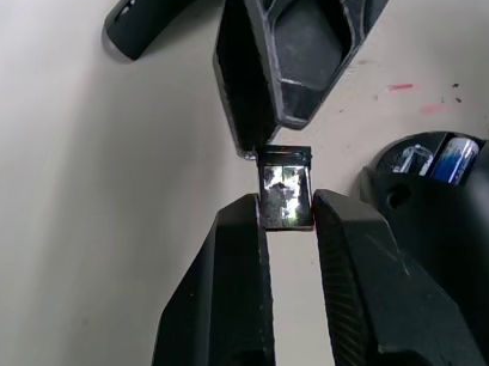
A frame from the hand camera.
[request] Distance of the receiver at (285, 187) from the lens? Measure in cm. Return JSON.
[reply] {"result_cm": 10.1}
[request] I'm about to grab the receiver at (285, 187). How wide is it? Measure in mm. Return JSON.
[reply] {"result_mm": 11}
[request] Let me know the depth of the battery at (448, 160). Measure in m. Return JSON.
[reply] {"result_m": 0.177}
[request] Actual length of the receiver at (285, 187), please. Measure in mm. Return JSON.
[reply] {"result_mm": 18}
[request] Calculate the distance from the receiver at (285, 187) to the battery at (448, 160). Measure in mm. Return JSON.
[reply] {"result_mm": 102}
